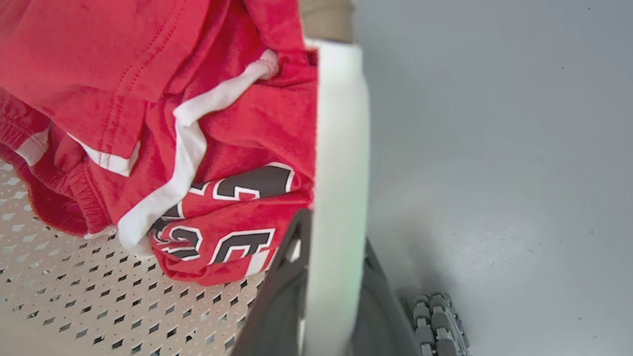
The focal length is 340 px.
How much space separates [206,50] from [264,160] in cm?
7.2

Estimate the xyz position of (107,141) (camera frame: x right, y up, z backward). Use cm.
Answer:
(-13.3, 2.3, -21.4)

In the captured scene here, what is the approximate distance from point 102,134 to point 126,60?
0.176 ft

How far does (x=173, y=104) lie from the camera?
0.662 ft

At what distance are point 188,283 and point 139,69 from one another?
142 millimetres

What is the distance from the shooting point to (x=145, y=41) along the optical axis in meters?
0.19

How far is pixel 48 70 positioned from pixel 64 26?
26 millimetres

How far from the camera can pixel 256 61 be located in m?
0.20

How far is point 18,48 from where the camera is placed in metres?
0.18

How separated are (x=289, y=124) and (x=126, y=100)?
10.3cm

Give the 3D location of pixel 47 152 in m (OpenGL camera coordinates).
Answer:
(-0.204, 0.020, -0.253)

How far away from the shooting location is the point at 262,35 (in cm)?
20.0

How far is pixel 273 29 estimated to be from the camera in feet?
0.64

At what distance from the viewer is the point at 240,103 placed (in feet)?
0.67

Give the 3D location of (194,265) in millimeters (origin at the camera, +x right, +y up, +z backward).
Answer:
(-83, -59, -224)

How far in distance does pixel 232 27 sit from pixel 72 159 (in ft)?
0.52

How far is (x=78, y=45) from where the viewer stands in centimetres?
18.5

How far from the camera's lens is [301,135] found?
0.20m
